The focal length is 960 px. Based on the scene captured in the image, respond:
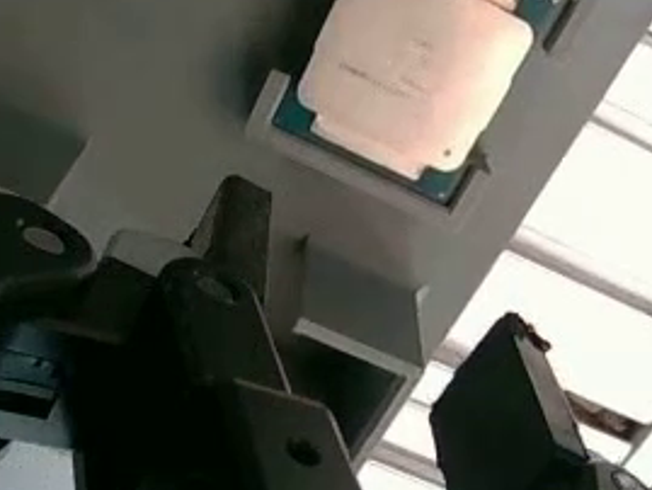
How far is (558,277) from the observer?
26.3 centimetres

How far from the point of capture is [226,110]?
0.24 m

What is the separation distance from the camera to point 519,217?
249 mm

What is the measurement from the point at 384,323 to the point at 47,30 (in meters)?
0.11

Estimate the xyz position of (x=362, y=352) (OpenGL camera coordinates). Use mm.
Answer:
(8, -25, -222)

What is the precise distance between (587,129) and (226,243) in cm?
14.3

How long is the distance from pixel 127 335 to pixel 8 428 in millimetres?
17

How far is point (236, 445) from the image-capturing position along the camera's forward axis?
84 millimetres

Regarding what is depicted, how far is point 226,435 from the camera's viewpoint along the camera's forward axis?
3.35 inches

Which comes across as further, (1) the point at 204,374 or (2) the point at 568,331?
(2) the point at 568,331

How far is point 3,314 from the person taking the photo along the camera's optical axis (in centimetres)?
9.7

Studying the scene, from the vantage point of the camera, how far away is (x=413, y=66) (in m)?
0.22

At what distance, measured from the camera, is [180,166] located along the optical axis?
24.4 cm

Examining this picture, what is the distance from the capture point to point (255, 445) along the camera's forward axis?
0.08m

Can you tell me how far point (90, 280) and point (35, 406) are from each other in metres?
0.02

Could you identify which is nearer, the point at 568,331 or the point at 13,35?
the point at 13,35

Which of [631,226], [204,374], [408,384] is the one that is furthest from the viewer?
[631,226]

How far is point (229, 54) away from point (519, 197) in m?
0.08

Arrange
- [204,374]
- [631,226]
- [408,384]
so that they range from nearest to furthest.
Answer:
[204,374], [408,384], [631,226]

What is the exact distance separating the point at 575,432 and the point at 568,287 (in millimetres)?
139

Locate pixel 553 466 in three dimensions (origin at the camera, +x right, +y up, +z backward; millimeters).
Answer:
(30, -29, -123)

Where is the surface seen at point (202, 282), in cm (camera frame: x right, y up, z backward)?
(-1.4, -0.5, -11.2)
